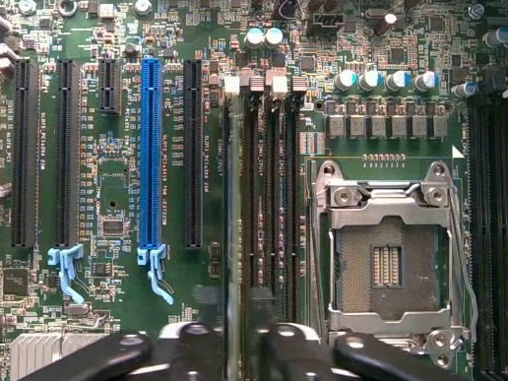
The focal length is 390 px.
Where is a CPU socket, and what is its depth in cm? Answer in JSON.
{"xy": [389, 254], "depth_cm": 19.2}
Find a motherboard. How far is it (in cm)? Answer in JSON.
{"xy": [118, 205], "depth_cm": 19.3}
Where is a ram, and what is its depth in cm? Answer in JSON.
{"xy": [236, 205], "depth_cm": 19.2}
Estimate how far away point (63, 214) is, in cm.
18.5
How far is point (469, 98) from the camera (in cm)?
19.5
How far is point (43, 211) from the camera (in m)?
0.19
